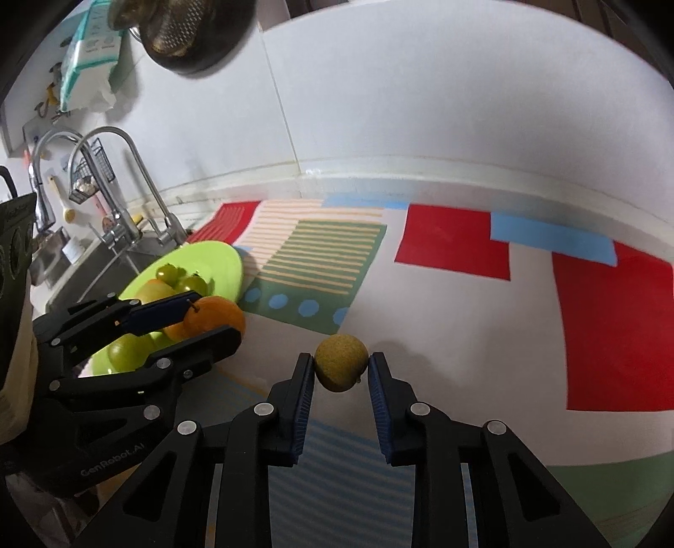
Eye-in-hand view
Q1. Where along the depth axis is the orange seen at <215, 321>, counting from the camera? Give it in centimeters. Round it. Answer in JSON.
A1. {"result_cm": 13}

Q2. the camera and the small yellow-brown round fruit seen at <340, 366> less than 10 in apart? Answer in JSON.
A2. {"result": true}

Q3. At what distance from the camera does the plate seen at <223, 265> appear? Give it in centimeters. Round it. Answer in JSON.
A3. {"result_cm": 25}

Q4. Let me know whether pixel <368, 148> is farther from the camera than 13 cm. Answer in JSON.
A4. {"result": true}

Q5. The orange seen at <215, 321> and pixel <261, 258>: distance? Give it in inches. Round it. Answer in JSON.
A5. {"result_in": 6}

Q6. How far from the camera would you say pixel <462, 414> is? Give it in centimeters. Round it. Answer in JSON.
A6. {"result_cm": 13}

